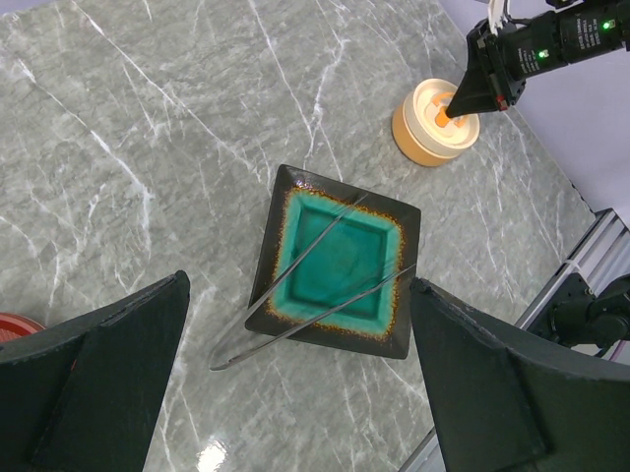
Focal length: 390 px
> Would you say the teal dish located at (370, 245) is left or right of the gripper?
right
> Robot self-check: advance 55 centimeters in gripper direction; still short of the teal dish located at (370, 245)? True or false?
false
